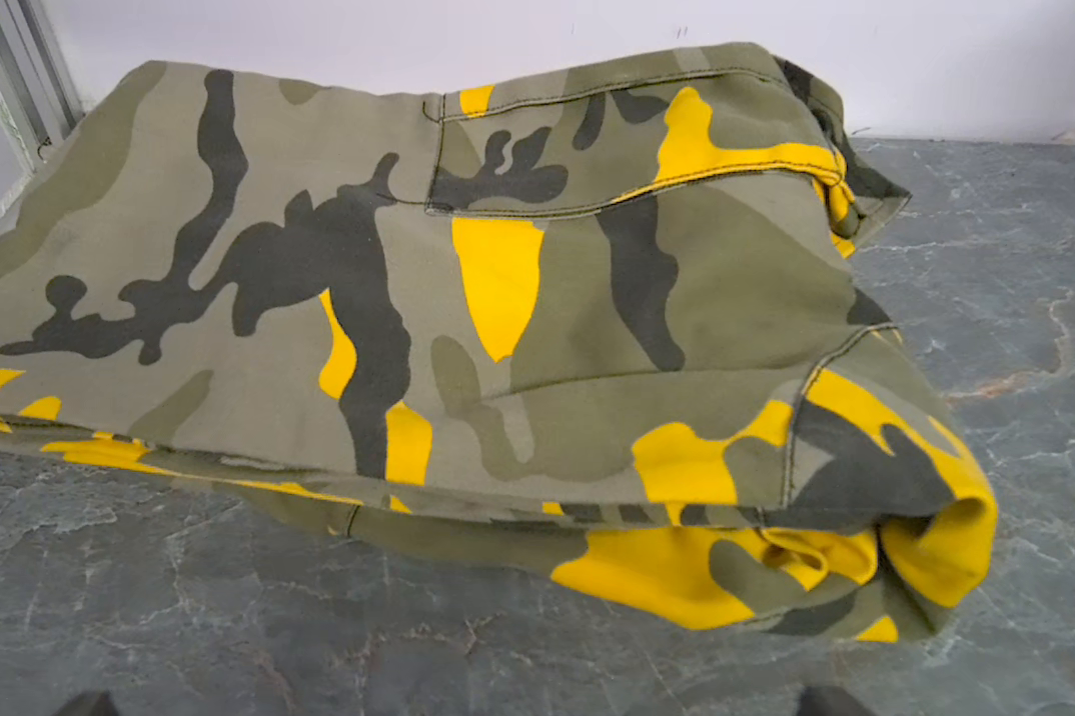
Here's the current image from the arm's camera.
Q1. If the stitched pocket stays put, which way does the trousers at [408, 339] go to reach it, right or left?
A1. Right

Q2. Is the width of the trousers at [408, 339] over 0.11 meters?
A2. Yes

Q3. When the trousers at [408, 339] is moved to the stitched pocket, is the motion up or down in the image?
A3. Up

